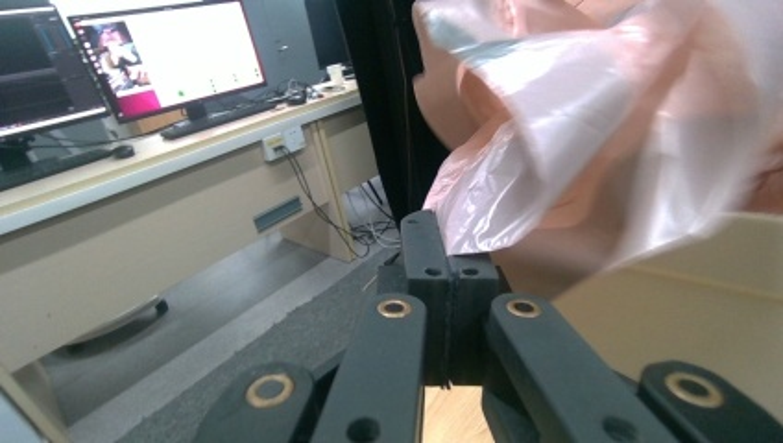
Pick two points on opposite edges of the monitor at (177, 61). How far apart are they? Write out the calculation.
True size ~ 59.3 cm
Opposite edges: (95, 72), (257, 52)
Apparent size = sqrt((257 - 95)**2 + (72 - 52)**2) = 163 px
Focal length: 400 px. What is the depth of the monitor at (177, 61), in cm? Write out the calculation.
Depth = focal length * true size / apparent size = 400 * 59.3 / 163 = 145.5 cm
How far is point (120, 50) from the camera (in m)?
1.371
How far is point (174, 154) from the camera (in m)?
1.230
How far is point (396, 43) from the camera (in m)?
1.365
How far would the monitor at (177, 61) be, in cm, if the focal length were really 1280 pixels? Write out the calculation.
Depth = focal length * true size / apparent size = 1280 * 59.3 / 163 = 465.7 cm
